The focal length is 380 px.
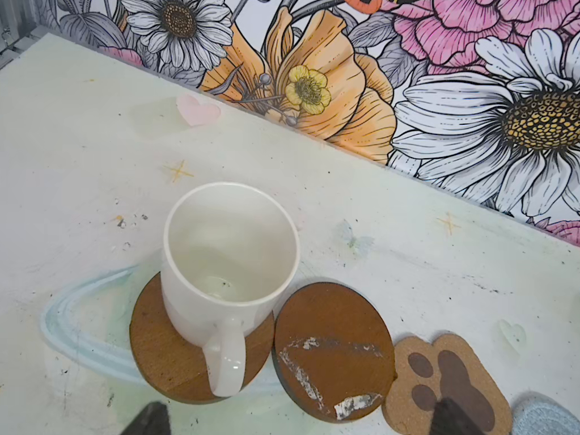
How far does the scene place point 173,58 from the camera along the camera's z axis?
0.483 meters

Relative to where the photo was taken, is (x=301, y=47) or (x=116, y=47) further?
(x=116, y=47)

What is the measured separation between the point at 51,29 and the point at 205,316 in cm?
45.5

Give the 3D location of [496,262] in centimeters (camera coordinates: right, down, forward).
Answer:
(25.4, 5.1, 46.2)

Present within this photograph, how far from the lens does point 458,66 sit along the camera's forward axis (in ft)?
1.365

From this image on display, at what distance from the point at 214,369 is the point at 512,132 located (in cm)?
43.6

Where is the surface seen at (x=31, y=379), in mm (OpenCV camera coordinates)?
(-169, 99, 260)

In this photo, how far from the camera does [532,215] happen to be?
54.6 centimetres

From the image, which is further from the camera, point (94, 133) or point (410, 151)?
point (410, 151)

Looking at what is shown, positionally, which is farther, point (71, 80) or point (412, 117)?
point (412, 117)

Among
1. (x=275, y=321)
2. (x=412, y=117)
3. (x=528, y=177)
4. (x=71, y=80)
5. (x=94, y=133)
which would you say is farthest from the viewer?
(x=528, y=177)

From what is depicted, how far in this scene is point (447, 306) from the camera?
0.400 meters

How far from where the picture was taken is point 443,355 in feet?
1.174

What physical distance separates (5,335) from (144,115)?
238 mm

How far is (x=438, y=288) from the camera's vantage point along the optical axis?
41.2cm

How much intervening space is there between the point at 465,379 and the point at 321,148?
286mm

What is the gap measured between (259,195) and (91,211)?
6.85 inches

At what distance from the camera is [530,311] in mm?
433

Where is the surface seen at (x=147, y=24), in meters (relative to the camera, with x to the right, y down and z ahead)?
(-0.169, -0.216, 0.457)

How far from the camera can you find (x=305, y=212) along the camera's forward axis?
415 millimetres

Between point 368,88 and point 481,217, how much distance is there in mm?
222

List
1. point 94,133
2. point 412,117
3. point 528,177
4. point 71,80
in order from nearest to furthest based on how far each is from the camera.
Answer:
point 94,133
point 71,80
point 412,117
point 528,177

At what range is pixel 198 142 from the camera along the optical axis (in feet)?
1.392
